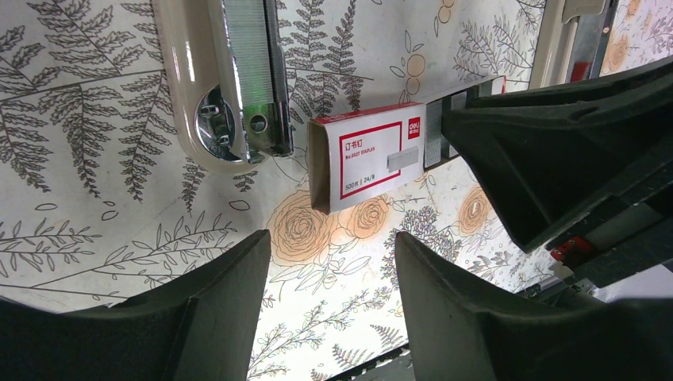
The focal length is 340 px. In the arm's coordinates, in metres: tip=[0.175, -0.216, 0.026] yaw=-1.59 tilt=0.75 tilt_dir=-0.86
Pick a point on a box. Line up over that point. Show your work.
Box: pixel (367, 142)
Spot straight below the gripper: (308, 218)
Offset right in the image ≈ 0.019 m
Offset up in the image ≈ 0.038 m
Image right, in the arm's axes = (cos(yaw), sin(yaw)) = (cos(-1.59), sin(-1.59)) = (-0.019, -1.000)
Image up, in the arm's axes = (-sin(yaw), cos(yaw)) = (1.000, -0.019)
Move = offset right · image right + offset up · image up = 0.019 · (-0.019, -1.000) + 0.038 · (1.000, -0.019) = (0.038, -0.020) m
Target = tip + move = (0.175, -0.216) + (0.038, -0.020) = (0.213, -0.236) m
Distance to move = √(0.038² + (-0.020)²) = 0.043 m
Lined up before moving (within 0.02 m)? 0.043 ≥ 0.02, so no
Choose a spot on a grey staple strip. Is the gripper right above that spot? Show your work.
Grey staple strip: pixel (405, 158)
Spot straight below the gripper: (308, 218)
Offset right in the image ≈ 0.048 m
Offset up in the image ≈ 0.026 m
Image right, in the arm's axes = (cos(yaw), sin(yaw)) = (cos(-1.59), sin(-1.59)) = (-0.019, -1.000)
Image up, in the arm's axes = (-sin(yaw), cos(yaw)) = (1.000, -0.019)
Move = offset right · image right + offset up · image up = 0.048 · (-0.019, -1.000) + 0.026 · (1.000, -0.019) = (0.025, -0.048) m
Target = tip + move = (0.175, -0.216) + (0.025, -0.048) = (0.200, -0.264) m
Distance to move = √(0.025² + (-0.048)²) = 0.054 m
Lined up (within 0.02 m)? 0.054 ≥ 0.02, so no
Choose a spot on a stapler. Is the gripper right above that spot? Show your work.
Stapler: pixel (234, 71)
Spot straight below the gripper: (308, 218)
Offset right in the image ≈ -0.038 m
Offset up in the image ≈ 0.069 m
Image right, in the arm's axes = (cos(yaw), sin(yaw)) = (cos(-1.59), sin(-1.59)) = (-0.019, -1.000)
Image up, in the arm's axes = (-sin(yaw), cos(yaw)) = (1.000, -0.019)
Move = offset right · image right + offset up · image up = -0.038 · (-0.019, -1.000) + 0.069 · (1.000, -0.019) = (0.070, 0.037) m
Target = tip + move = (0.175, -0.216) + (0.070, 0.037) = (0.245, -0.179) m
Distance to move = √(0.070² + 0.037²) = 0.079 m
Lined up (within 0.02 m)? 0.079 ≥ 0.02, so no
